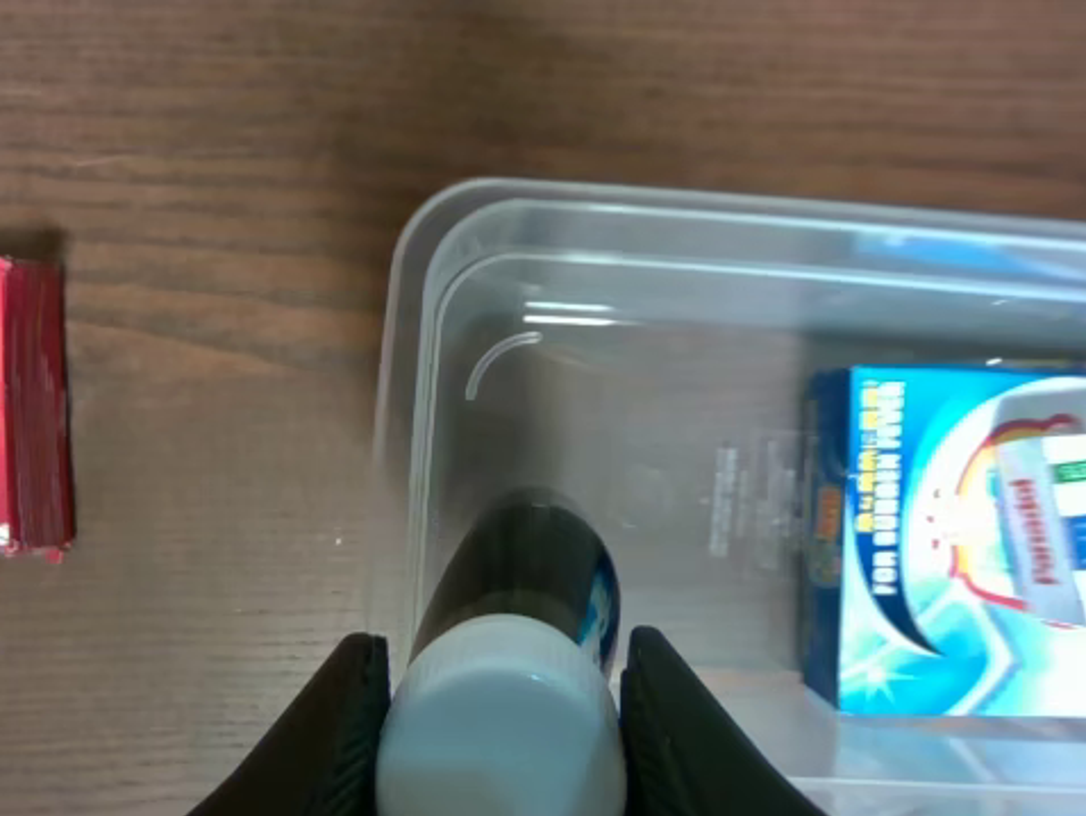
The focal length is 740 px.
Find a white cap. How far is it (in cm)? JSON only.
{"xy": [500, 735], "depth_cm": 7.8}
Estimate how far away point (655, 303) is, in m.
0.24
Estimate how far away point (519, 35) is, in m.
0.24
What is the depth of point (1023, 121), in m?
0.25
